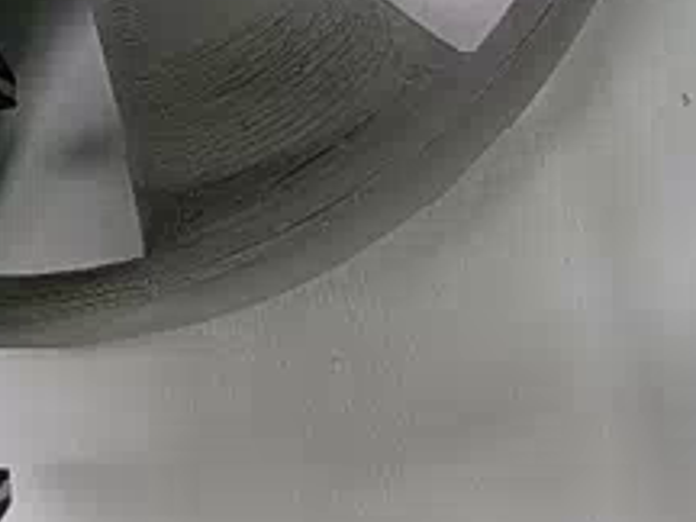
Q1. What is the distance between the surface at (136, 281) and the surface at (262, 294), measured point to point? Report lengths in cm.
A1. 2.9 cm

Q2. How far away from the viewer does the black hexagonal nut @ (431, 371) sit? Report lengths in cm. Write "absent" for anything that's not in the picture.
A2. absent

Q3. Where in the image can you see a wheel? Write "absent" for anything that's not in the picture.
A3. (278, 104)

